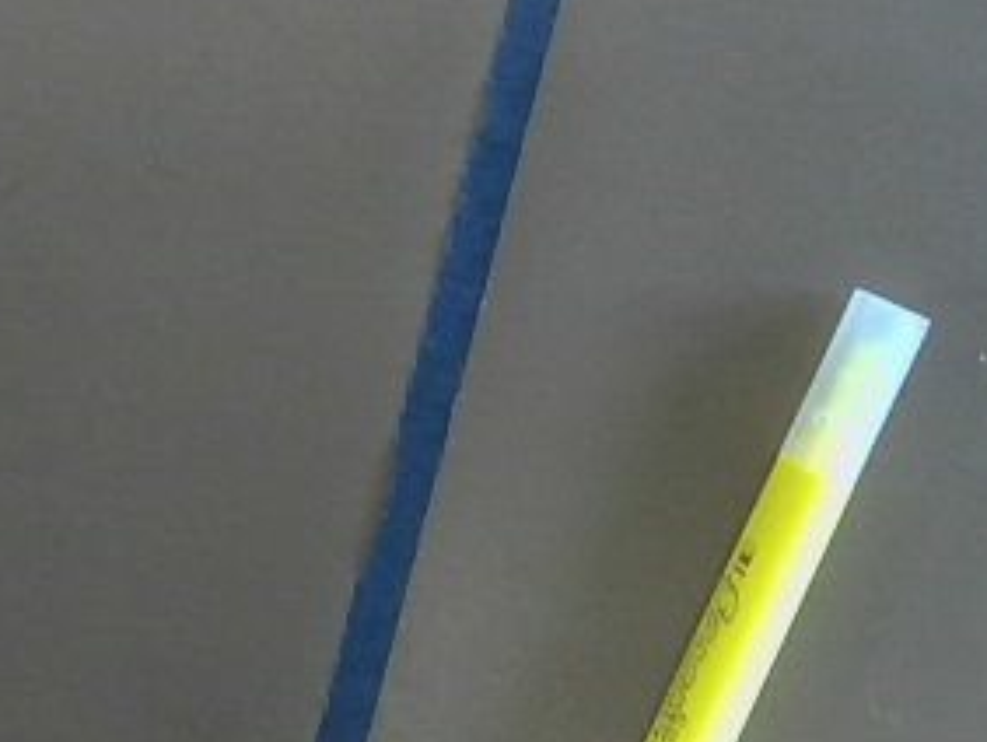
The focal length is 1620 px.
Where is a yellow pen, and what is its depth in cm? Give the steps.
Position in the image: (757, 614)
Edge pixels: (708, 601), (784, 636)
Apparent span = √((784 - 708)² + (636 - 601)²) = 84 px
True span ≈ 1.6 cm
Depth = focal length · true span / apparent span = 1620 · 1.6 / 84 = 30.9 cm
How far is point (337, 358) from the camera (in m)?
0.323
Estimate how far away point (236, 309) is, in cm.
32.3
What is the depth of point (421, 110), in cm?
32.2
